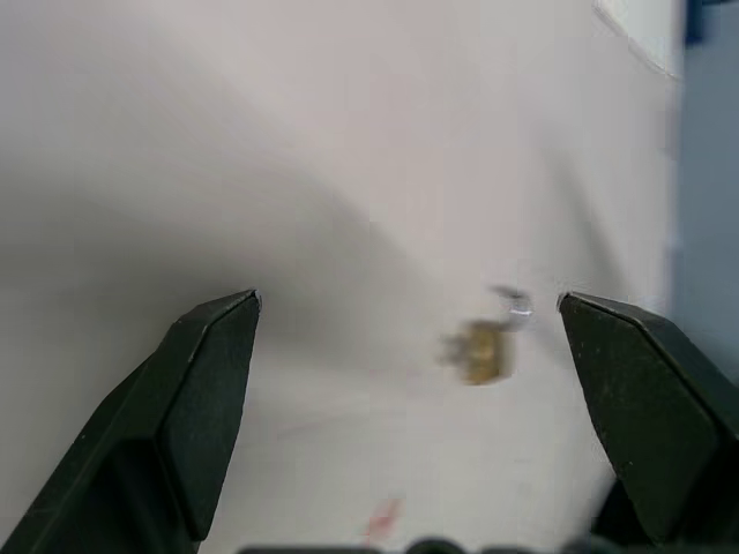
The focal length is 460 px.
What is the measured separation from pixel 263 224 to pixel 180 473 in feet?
0.180

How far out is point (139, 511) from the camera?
0.060 metres

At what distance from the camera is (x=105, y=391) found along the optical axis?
0.263 ft

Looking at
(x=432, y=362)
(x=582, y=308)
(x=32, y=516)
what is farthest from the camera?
(x=432, y=362)

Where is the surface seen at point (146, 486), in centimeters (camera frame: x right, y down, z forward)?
(-3.0, 2.8, 6.1)

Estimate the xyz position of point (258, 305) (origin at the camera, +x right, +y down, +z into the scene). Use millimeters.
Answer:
(-24, 6, 99)

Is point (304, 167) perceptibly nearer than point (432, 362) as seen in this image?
Yes

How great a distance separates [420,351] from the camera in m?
0.141

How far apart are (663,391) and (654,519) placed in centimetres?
2.0

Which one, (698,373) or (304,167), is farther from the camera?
(304,167)

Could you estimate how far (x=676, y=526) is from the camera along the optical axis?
6.5 cm

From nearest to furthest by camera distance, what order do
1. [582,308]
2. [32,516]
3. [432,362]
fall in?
[32,516] < [582,308] < [432,362]

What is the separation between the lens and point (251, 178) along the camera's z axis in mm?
99

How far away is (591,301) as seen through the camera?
0.299 ft

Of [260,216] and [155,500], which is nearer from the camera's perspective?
[155,500]

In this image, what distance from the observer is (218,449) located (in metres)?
0.077

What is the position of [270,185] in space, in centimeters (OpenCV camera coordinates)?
(-2.2, -2.1, 10.2)

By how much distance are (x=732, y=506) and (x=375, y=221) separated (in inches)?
3.65

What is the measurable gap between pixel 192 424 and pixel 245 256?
0.041m

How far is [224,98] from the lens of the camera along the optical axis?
3.64 inches

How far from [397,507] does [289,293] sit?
0.074m

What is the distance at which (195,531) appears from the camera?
69mm
